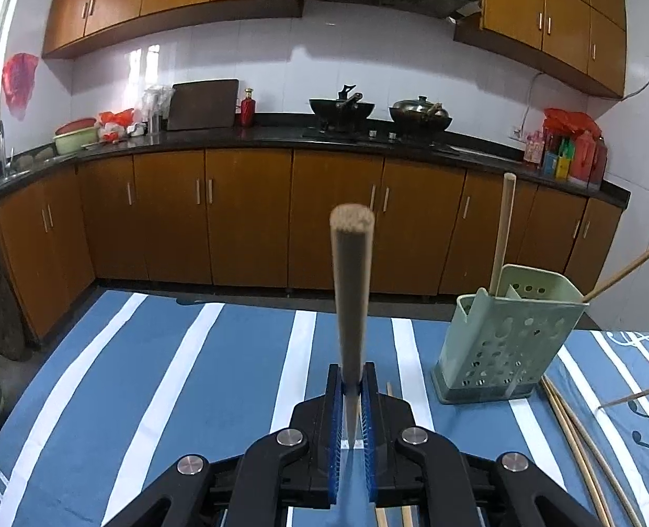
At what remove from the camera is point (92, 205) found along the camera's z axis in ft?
4.307

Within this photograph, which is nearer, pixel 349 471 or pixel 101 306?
pixel 349 471

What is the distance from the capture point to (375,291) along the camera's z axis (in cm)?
157.2

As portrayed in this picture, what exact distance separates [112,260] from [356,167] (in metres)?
1.321

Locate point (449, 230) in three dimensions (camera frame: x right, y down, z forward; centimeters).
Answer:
(57.5, -16.2, 141.5)

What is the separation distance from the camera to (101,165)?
4.037 feet

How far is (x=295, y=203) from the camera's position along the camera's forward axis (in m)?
1.359

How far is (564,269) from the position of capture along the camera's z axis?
1.494 metres

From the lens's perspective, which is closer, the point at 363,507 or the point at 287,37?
the point at 363,507

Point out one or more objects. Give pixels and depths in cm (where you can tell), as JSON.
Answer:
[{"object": "pale green perforated holder", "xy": [505, 351], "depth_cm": 26.6}, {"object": "bamboo chopstick", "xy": [352, 288]}]

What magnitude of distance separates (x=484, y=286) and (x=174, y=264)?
1595 millimetres

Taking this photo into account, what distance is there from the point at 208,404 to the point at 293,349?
12.2 cm

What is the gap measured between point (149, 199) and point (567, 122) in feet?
7.810

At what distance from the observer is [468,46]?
1.471m

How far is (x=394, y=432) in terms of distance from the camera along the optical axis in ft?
0.244

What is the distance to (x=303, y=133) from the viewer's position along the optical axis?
56.33 inches

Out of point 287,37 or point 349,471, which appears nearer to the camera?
point 349,471

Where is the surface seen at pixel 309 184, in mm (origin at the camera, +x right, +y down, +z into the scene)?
(-66, -330, 1326)
